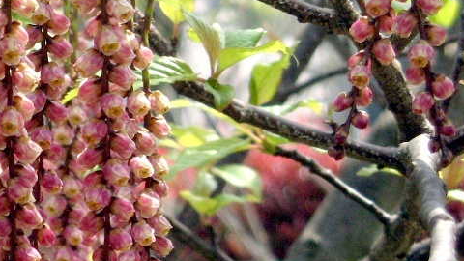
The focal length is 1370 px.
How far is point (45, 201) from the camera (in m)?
0.342
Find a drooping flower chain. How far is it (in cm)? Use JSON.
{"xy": [52, 120], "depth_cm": 33.5}
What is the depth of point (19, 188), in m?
0.318
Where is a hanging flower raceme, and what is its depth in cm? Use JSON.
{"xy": [118, 147], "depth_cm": 32.8}
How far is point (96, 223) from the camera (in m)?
0.338
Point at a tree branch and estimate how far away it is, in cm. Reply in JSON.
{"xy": [292, 128], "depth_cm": 40.0}
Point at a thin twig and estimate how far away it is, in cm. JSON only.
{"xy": [337, 184], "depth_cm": 44.9}
